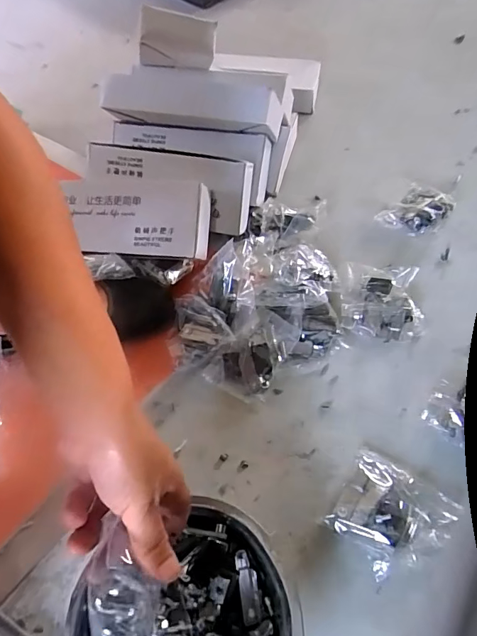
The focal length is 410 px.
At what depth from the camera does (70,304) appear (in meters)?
0.244

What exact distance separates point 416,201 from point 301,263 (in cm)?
20.8

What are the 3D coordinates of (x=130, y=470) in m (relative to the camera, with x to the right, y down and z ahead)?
(-0.065, 0.091, 0.249)

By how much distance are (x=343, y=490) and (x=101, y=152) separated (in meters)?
0.501

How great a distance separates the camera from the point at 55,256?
0.790ft

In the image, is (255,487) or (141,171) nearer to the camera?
(255,487)

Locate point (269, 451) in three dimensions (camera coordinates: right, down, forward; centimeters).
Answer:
(3.3, 14.1, 43.8)

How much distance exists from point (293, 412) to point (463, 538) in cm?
19.1

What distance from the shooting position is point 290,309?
483mm

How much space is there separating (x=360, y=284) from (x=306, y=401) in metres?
0.165

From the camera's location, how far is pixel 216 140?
565 millimetres

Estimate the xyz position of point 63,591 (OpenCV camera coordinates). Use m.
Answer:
(-0.163, 0.254, 0.386)

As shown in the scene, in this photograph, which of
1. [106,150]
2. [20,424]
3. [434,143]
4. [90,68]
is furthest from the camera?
[90,68]

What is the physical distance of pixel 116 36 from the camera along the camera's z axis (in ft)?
2.739

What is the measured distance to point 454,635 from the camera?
35.3 centimetres

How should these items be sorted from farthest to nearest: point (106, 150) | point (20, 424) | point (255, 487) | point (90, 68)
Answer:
point (90, 68) → point (106, 150) → point (20, 424) → point (255, 487)

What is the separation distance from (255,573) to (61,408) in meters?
0.235

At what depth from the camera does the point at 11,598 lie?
0.384 m

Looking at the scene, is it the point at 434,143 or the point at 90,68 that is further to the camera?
the point at 90,68

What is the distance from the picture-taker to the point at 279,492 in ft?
1.369

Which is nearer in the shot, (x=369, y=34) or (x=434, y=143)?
(x=434, y=143)

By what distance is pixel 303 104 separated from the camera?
2.294 ft

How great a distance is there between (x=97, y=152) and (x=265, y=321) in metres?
0.319
